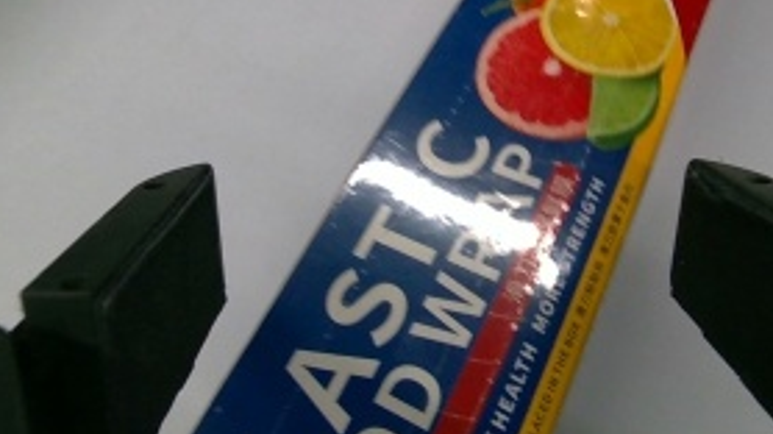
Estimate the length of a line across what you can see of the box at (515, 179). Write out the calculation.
Actual size: about 4.8 cm
Edges: (394, 106), (620, 243)
Apparent size = sqrt((620 - 394)^2 + (243 - 106)^2) = 264 px
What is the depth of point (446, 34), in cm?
12.5
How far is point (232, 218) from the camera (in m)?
0.176
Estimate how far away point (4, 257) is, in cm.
17.2
